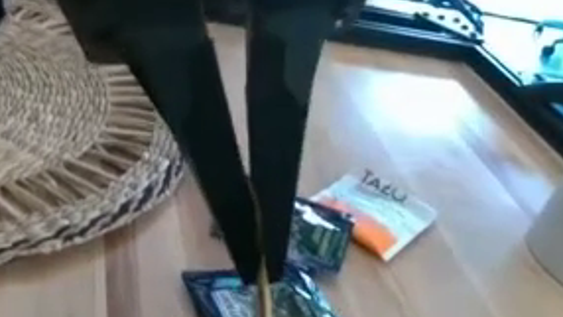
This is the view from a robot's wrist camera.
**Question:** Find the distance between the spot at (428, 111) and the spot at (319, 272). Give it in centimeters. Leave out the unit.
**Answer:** 28.7

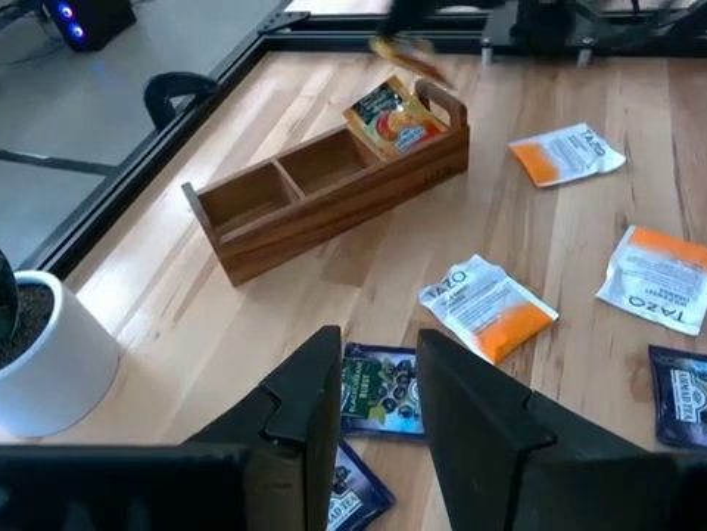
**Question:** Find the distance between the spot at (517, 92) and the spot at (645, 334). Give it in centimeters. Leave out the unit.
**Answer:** 31.9

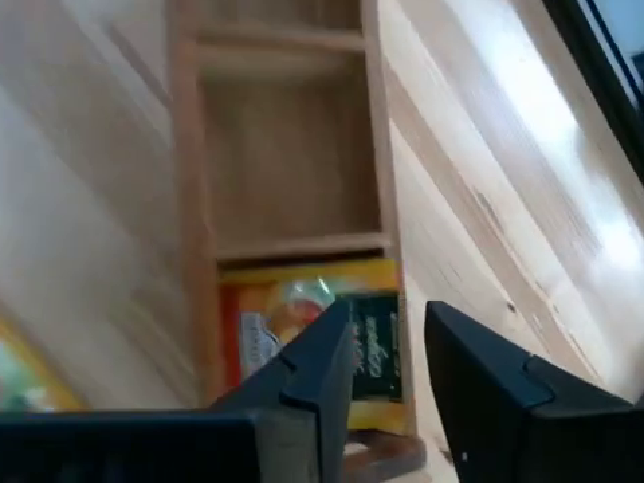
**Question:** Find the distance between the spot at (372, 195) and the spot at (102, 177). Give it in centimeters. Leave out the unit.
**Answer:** 10.9

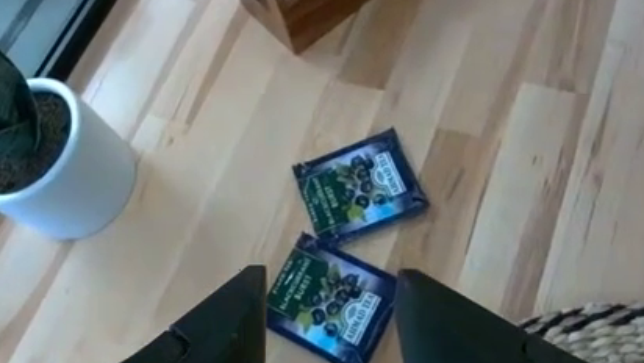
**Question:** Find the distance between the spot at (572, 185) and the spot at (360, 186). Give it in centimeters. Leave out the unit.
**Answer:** 13.2

